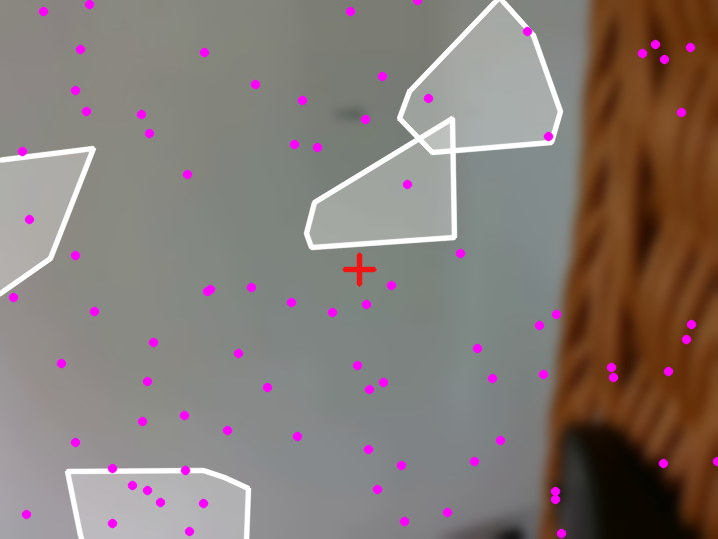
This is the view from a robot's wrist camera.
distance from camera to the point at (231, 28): 30.9 cm
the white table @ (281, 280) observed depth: 33.8 cm
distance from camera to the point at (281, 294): 33.9 cm
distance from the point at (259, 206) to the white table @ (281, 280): 3.8 cm
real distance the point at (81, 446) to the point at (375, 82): 22.0 cm
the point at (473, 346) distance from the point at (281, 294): 11.8 cm
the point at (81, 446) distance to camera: 31.5 cm
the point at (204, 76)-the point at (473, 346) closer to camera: the point at (204, 76)
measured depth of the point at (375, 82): 33.9 cm
